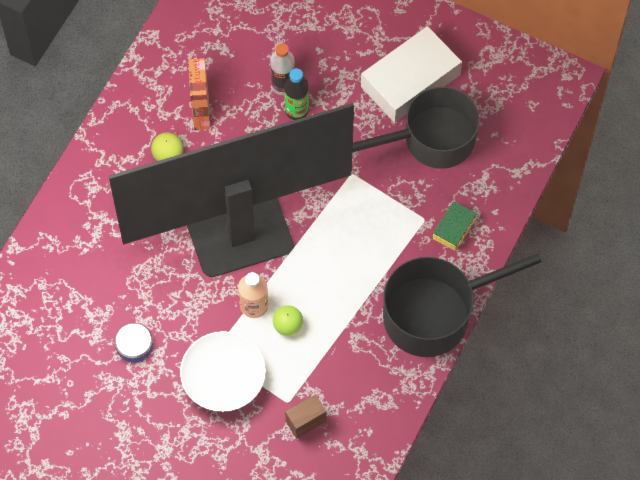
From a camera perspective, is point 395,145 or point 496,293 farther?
point 496,293

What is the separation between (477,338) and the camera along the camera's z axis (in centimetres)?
551.9

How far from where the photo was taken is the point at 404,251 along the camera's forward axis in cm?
460.1

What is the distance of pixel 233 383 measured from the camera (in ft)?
14.636

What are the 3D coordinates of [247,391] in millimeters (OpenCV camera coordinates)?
(-161, 337, 4443)

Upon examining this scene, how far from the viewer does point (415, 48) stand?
4747 millimetres

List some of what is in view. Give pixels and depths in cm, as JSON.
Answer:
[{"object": "bowl", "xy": [222, 371], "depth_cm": 447.3}, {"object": "sponge", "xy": [454, 225], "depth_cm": 459.2}]

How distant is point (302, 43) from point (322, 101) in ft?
0.545

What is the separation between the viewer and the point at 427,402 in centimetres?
444.9

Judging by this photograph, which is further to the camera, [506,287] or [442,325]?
[506,287]

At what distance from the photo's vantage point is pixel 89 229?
15.164ft

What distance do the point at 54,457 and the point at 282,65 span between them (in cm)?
104.8

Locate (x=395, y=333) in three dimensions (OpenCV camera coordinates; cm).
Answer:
(16.8, 20.8, 444.3)

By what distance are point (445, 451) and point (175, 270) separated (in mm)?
1160

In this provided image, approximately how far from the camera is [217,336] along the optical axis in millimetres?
4466

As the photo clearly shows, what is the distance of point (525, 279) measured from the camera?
5593mm

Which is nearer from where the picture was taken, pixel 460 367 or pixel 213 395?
pixel 213 395

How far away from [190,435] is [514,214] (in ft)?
3.006
